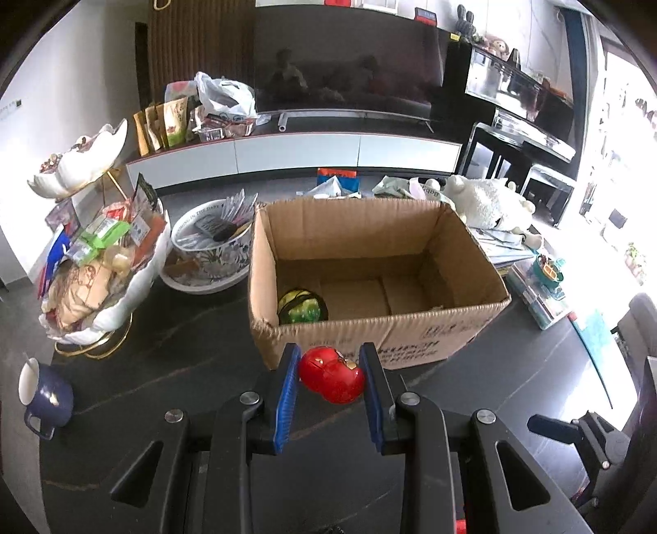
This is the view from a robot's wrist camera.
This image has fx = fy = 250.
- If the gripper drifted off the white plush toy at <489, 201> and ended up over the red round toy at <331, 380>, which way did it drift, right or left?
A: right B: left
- B
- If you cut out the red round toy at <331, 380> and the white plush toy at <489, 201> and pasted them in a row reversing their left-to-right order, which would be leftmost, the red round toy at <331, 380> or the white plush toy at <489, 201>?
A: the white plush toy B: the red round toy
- A
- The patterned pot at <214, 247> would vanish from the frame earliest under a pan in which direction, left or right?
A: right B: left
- A
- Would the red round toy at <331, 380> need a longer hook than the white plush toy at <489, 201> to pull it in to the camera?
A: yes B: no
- B
